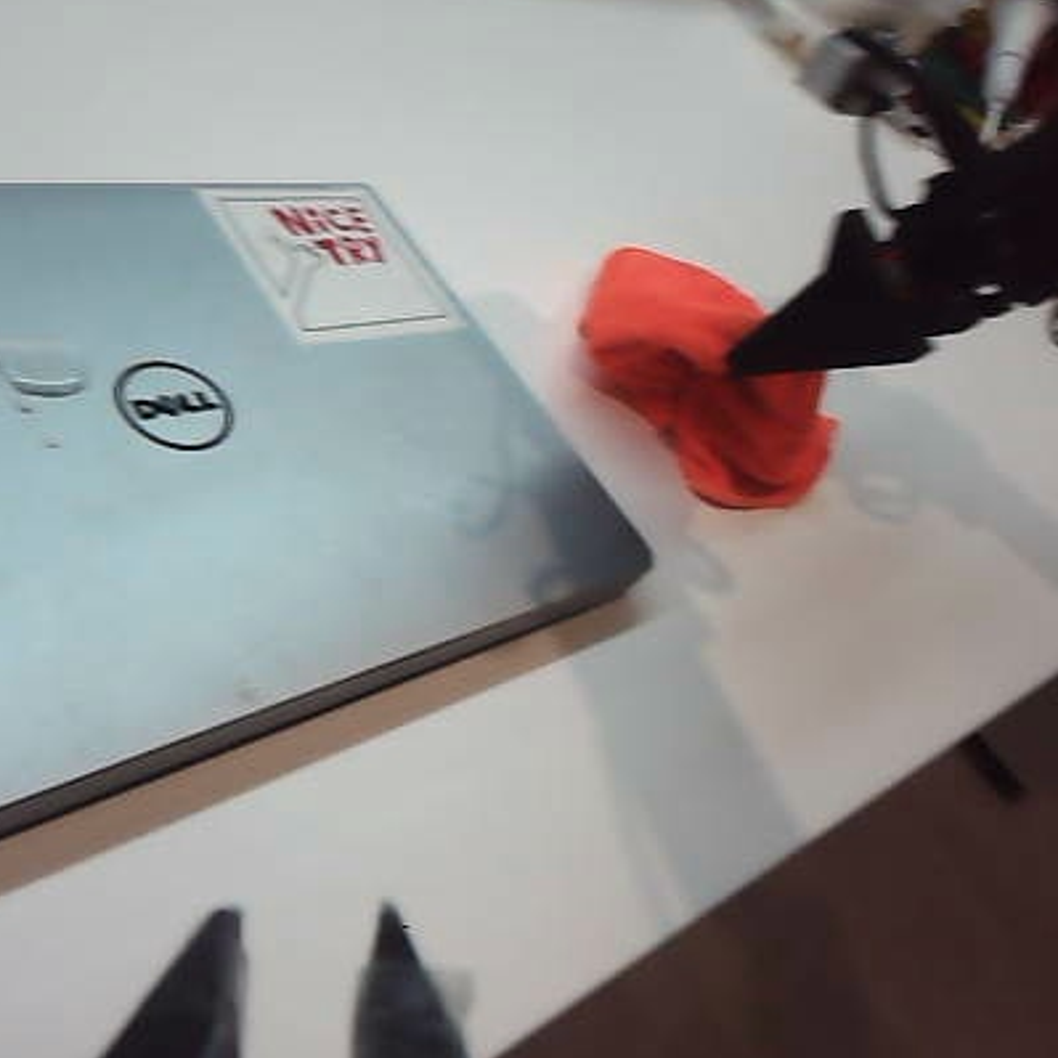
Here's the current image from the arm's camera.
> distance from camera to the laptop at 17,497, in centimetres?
I'd say 35.3 centimetres.
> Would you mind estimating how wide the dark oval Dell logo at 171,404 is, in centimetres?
Probably around 3.9 centimetres.
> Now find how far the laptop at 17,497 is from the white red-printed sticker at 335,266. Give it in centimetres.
Looks like 19.6 centimetres.
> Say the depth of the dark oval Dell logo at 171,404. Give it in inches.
16.0 inches from the camera.
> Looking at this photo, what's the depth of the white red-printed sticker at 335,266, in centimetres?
The white red-printed sticker at 335,266 sits about 50.5 centimetres away.
